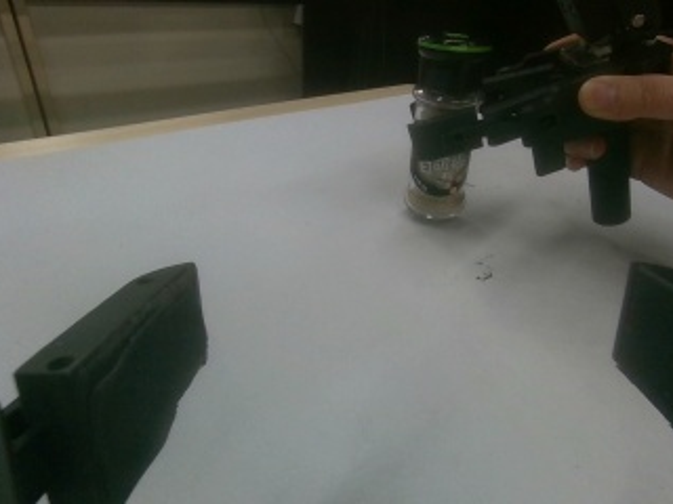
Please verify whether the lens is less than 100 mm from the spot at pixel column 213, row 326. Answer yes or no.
No
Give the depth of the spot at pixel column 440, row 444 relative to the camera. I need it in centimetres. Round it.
Roughly 16 cm.
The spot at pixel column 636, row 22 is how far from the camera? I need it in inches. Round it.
I'd say 8 in.
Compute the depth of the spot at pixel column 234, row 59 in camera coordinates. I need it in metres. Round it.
The camera is 1.63 m from the spot at pixel column 234, row 59.
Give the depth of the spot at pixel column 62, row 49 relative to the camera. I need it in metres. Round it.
It's 1.29 m away.
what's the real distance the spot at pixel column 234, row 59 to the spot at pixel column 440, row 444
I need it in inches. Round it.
Roughly 67 in in a straight line.
